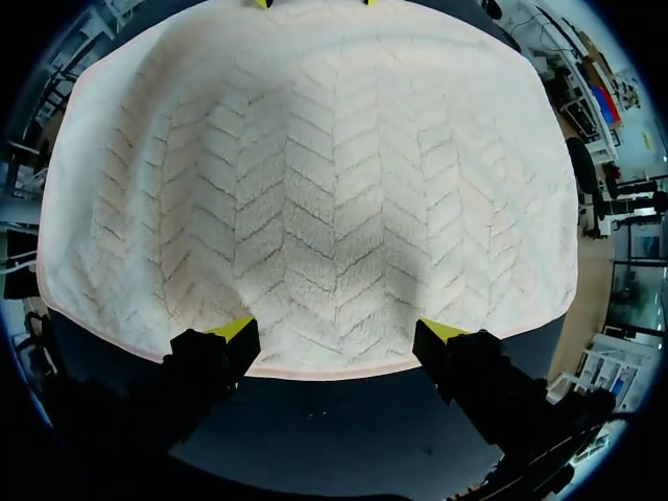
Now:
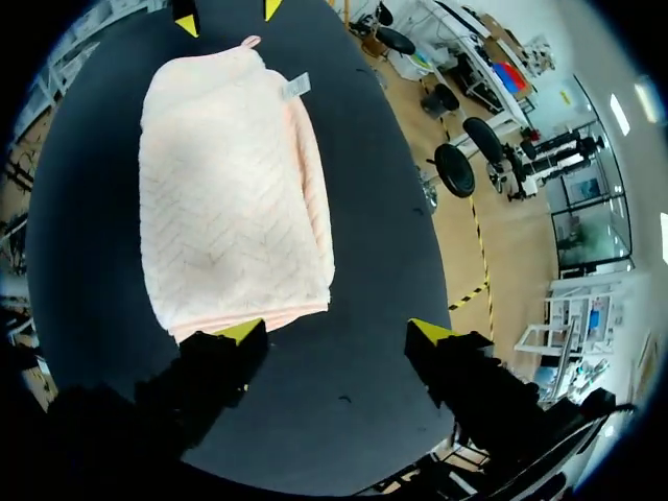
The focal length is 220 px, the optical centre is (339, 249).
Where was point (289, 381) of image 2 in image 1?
[378, 432]
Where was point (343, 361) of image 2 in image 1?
[452, 411]
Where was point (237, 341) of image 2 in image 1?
on the gripper
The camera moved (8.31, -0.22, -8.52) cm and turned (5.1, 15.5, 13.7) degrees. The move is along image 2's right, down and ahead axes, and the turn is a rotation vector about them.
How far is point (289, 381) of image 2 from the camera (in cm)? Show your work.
Same point in image 1: (378, 432)
Lens distortion: too large to triangulate
Depth ~ 19.9 cm
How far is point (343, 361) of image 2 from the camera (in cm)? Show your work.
Same point in image 1: (452, 411)
Lens distortion: too large to triangulate
Depth ~ 22.5 cm
